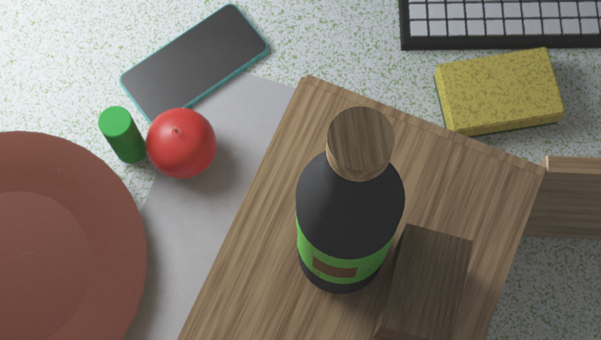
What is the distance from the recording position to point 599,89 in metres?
0.836

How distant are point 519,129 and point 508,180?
0.228 meters

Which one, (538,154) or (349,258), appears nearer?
(349,258)

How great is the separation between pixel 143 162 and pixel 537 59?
395 mm

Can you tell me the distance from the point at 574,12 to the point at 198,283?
0.459 metres

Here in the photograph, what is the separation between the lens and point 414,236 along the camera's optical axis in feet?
1.724

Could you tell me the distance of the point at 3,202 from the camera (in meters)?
0.799

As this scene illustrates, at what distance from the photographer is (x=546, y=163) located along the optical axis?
2.005 ft

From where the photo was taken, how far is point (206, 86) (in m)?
0.831

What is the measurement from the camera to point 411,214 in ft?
1.962

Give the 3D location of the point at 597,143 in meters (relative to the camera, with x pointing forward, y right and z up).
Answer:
(0.819, 0.289, 0.026)

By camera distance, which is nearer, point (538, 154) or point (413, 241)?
point (413, 241)

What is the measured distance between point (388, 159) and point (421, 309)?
0.172m

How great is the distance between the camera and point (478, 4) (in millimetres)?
848

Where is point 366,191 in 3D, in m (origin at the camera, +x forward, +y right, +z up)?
(0.398, 0.031, -0.010)

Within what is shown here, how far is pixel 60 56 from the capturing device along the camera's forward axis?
2.793 ft

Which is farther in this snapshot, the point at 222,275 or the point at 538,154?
the point at 538,154
